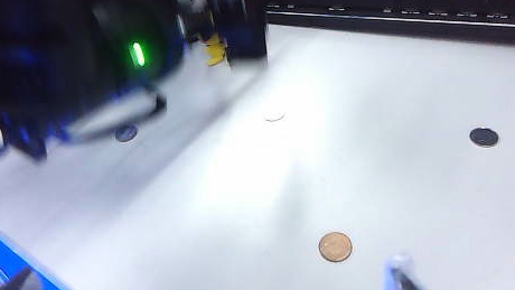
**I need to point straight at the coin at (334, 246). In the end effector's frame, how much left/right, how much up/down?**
Go 5.2 cm to the right and 17.6 cm down.

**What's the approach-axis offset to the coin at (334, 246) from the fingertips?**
15.4 cm or so.

